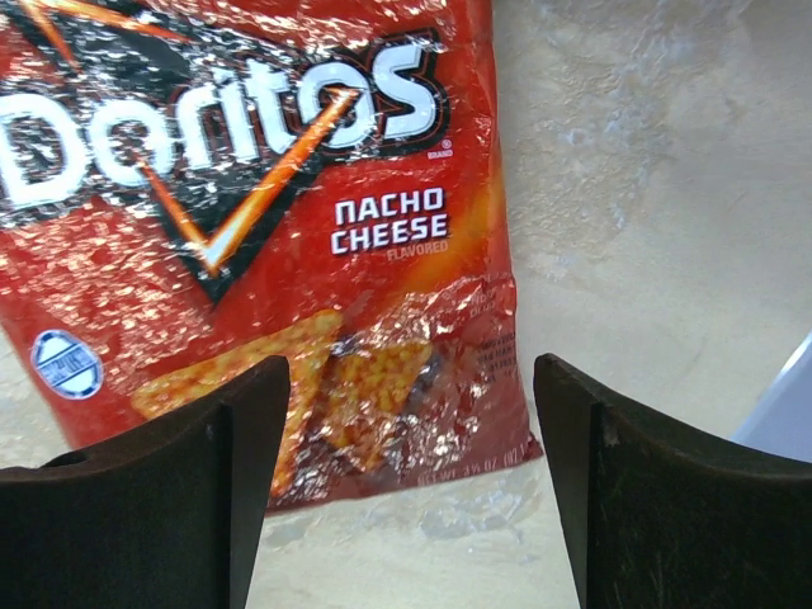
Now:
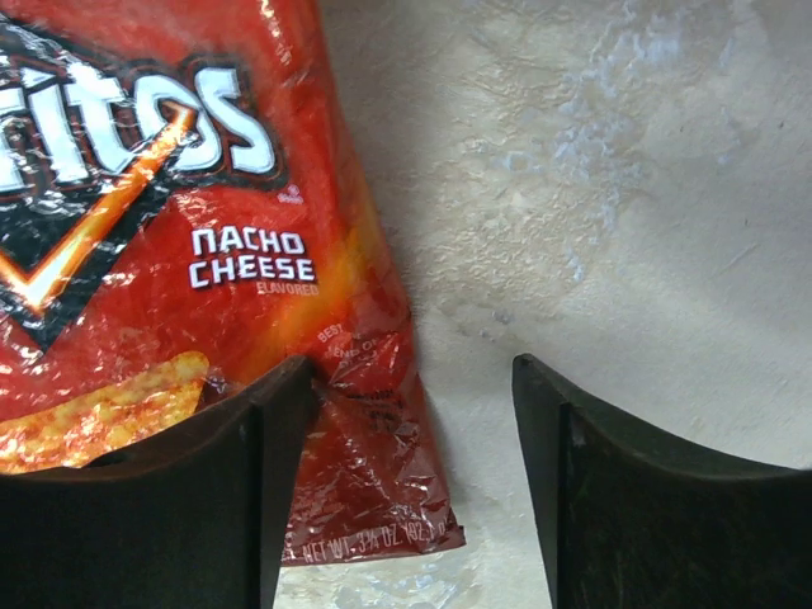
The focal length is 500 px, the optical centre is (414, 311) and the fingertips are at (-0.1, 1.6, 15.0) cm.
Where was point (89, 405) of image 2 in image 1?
[244, 354]
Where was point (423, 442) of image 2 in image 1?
[516, 378]
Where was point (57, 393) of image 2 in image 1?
[223, 344]
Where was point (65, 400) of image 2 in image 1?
[228, 349]
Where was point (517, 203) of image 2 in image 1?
[576, 169]
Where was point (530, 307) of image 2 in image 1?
[585, 251]
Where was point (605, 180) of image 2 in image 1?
[641, 148]
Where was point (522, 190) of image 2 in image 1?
[580, 159]
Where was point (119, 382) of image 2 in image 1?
[271, 334]
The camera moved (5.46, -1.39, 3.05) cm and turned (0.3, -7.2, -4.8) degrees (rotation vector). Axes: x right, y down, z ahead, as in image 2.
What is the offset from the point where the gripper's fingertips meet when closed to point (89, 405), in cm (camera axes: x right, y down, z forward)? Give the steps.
Match in image 1: (244, 354)
Lens distortion: small
With the camera's turn undone = (244, 354) rotated by (-0.3, 7.2, 4.8) degrees = (308, 344)
Parallax in x = 308 − 89 = 219 px
Pixels from centre = 308 − 414 = -106 px
Depth = (focal length × move right − pixels from centre × move ahead) ÷ parallax = (500 × 5.46 − (-106) × 3.05) ÷ 219 = (2730 − (-323.3)) ÷ 219 = 3053.3 ÷ 219 = 13.9 cm
Right of the camera ≈ -9.2 cm
Down from the camera ≈ 2.7 cm
From the fingertips = (right, down, depth) − fingertips = (-9.2, 2.7, 13.9) − (-0.1, 1.6, 15.0) = (-9.1, 1.1, -1.1) cm
Between the fingers? no
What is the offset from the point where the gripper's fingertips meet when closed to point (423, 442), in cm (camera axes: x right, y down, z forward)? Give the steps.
Match in image 1: (516, 378)
Lens distortion: small
With the camera's turn undone = (516, 378) rotated by (-0.3, 7.2, 4.8) degrees = (577, 394)
Parallax in x = 577 − 423 = 154 px
Pixels from centre = 577 − 414 = 163 px
Depth = (focal length × move right − pixels from centre × move ahead) ÷ parallax = (500 × 5.46 − 163 × 3.05) ÷ 154 = (2730 − 497.15) ÷ 154 = 2232.85 ÷ 154 = 14.5 cm
Right of the camera = (x − centre x) × depth ÷ focal length = (423 − 414) × 14.5 ÷ 500 = 0.3 cm
Down from the camera = (y − centre y) × depth ÷ focal length = (442 − 311) × 14.5 ÷ 500 = 3.8 cm
From the fingertips = (right, down, depth) − fingertips = (0.3, 3.8, 14.5) − (-0.1, 1.6, 15.0) = (0.4, 2.2, -0.5) cm
Between the fingers? maybe
